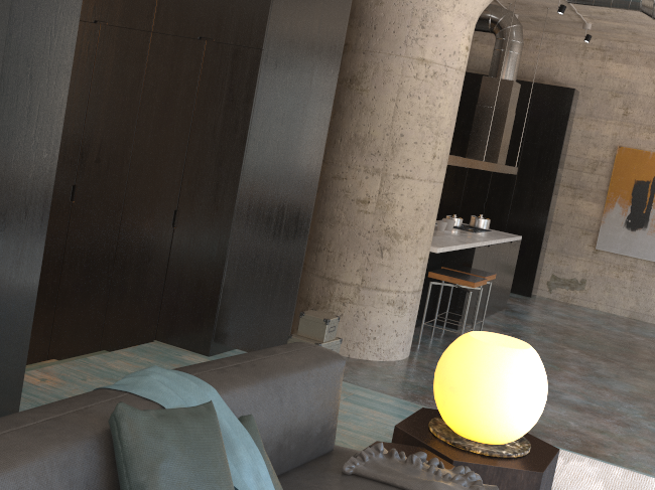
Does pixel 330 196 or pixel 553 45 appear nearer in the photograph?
pixel 330 196

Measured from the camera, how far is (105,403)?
6.46ft

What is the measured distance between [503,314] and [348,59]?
4.67m

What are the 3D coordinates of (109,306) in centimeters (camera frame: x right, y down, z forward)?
(-127, 36, 529)

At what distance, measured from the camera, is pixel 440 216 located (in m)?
13.2

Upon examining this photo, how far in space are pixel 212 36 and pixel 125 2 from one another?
0.62 meters

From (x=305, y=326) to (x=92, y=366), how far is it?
4.22 ft

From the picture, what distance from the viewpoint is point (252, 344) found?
546 cm

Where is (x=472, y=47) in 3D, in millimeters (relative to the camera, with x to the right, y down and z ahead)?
(2175, -2971, 13312)

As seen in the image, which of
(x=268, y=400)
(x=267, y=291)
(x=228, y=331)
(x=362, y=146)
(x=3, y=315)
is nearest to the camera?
(x=268, y=400)

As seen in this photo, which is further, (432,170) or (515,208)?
(515,208)

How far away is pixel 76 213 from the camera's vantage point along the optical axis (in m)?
5.36

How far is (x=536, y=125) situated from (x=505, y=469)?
32.2 ft

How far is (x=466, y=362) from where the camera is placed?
349cm

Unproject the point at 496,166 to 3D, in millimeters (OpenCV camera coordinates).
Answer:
(1937, -902, 10169)

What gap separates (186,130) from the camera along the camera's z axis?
5.02 metres

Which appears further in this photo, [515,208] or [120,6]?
[515,208]

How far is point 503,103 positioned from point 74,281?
6.45m

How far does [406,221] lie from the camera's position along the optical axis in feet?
24.1

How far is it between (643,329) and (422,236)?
5531 mm

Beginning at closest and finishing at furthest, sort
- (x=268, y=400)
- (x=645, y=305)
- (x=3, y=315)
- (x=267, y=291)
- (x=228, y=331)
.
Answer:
(x=268, y=400) < (x=3, y=315) < (x=228, y=331) < (x=267, y=291) < (x=645, y=305)

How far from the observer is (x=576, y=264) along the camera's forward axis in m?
12.8

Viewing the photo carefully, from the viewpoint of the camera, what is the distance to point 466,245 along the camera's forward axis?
8.89 metres
